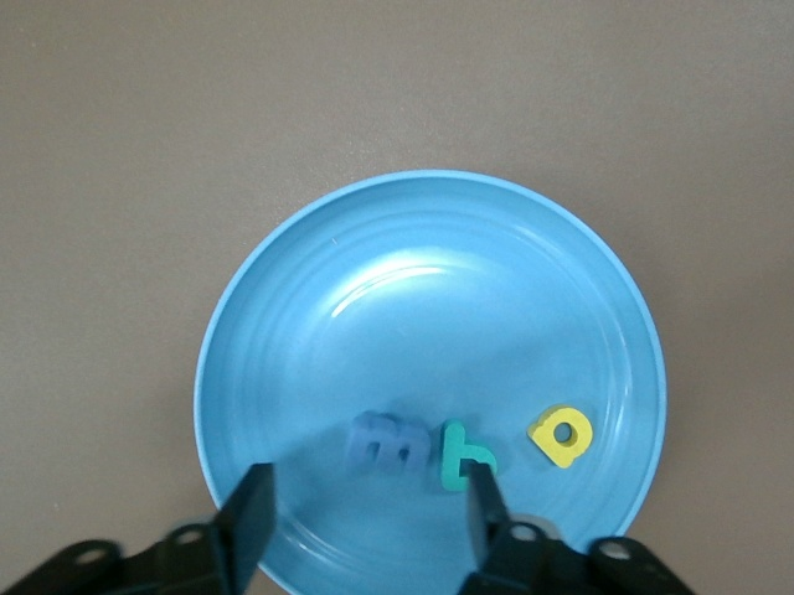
The blue plate at 426,298 is located 9 cm from the end effector's fingertips.
